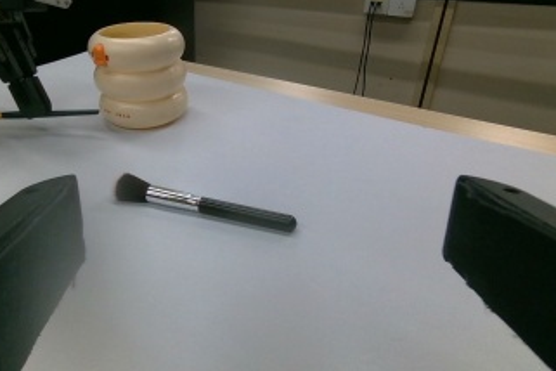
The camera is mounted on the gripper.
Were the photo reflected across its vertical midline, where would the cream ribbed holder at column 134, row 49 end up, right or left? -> right
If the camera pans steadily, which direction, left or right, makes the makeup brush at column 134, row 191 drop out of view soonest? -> right
